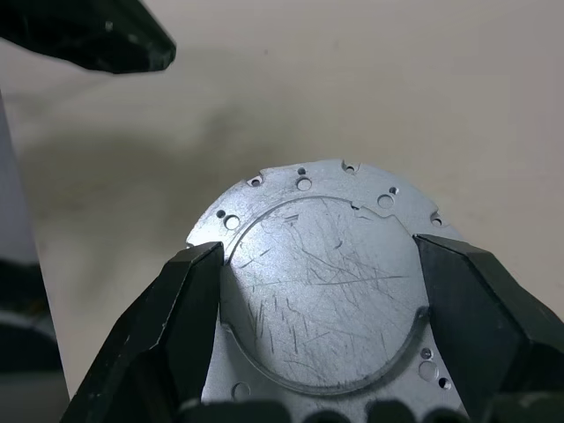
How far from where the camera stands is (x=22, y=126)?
19.1cm

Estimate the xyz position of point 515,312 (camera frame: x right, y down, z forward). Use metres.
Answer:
(0.044, 0.019, 0.063)

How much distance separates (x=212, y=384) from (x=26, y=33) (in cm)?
11.1

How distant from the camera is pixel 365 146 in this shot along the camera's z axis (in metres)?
0.16

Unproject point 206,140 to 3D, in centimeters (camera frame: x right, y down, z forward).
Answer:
(-3.5, -3.5, 16.9)

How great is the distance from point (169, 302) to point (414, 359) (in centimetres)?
6.3

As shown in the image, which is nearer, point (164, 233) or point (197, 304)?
point (197, 304)

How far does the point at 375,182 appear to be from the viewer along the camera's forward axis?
4.22 inches

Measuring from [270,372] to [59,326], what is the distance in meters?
0.09

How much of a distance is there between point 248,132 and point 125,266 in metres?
0.08

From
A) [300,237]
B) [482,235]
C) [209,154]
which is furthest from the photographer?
[209,154]

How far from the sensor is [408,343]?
0.291 ft

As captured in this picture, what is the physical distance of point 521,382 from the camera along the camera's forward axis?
0.203 ft

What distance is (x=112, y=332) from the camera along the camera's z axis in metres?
0.06

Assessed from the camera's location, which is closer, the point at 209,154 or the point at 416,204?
the point at 416,204

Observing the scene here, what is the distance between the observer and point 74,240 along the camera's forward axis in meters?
0.15

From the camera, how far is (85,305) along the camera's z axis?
0.13 meters

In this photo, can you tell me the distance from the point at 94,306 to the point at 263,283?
7.5 centimetres

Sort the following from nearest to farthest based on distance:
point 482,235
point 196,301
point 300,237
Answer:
1. point 196,301
2. point 300,237
3. point 482,235

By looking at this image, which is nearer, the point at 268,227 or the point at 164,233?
the point at 268,227

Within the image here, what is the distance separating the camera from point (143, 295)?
71 millimetres

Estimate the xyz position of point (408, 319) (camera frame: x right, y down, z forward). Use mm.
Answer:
(35, 29, 91)

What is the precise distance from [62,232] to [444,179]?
6.55 inches
